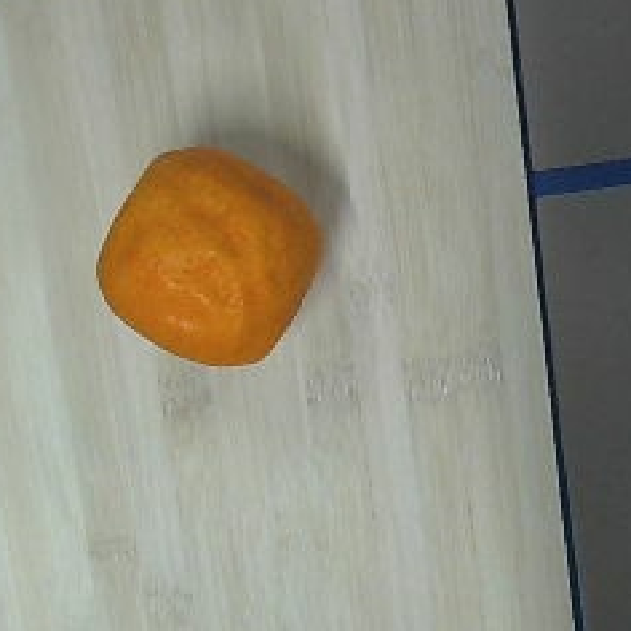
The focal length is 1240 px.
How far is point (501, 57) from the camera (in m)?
0.46
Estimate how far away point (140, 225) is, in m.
0.41
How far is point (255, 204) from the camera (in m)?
0.41
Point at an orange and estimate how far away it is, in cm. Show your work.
Position in the image: (212, 249)
Edge pixels: (124, 206), (296, 309)
Size in the image = √((296 − 124)² + (309 − 206)²) = 200 px
Real size ≈ 6.6 cm
Depth = focal length × real size / size in the image = 1240 × 6.6 / 200 = 40.9 cm
